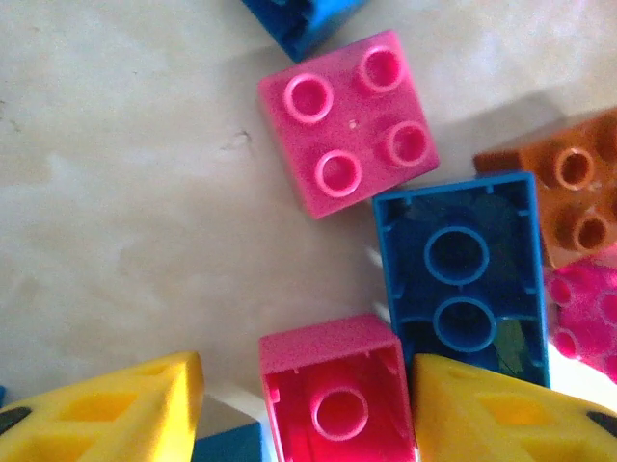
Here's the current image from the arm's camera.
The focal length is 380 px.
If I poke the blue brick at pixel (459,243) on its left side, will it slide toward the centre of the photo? No
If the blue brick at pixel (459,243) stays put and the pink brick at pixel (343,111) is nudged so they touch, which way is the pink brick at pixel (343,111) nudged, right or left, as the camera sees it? Right
